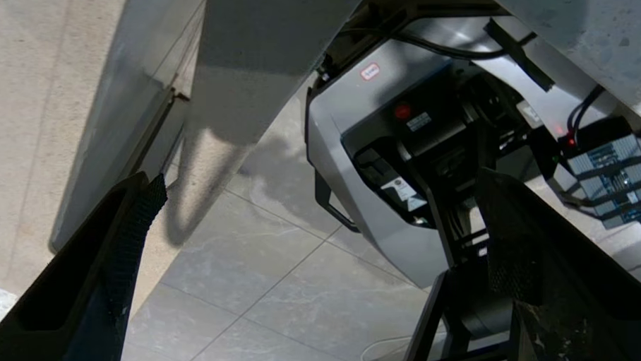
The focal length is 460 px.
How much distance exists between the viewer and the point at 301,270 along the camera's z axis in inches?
56.58

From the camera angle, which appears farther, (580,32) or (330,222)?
(330,222)

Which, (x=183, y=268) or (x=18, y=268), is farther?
(x=183, y=268)

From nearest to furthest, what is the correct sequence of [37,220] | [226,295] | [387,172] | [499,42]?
[37,220], [499,42], [387,172], [226,295]

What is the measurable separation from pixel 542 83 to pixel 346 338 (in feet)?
3.990

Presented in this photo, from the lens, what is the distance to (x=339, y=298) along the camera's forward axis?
4.958 feet

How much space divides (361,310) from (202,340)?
2.474 ft

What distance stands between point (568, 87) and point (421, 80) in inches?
8.83

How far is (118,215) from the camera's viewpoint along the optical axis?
0.098m

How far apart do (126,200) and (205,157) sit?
0.140 feet

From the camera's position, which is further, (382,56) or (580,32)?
(382,56)

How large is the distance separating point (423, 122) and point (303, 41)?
0.701 metres

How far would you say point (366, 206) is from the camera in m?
0.922

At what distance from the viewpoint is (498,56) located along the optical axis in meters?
0.677

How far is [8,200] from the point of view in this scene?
6.36 inches

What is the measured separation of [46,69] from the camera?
0.393 ft

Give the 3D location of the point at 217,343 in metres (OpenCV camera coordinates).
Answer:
(-0.439, 0.691, 1.857)

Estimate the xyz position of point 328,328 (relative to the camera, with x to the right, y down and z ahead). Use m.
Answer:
(0.025, 0.539, 1.642)

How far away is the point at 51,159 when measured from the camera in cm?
14.5

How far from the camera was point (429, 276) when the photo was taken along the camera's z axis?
1.042 meters

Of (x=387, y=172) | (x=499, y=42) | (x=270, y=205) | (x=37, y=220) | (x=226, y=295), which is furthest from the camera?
(x=226, y=295)

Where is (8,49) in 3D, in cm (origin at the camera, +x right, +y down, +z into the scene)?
(-8.5, -3.6, 11.6)
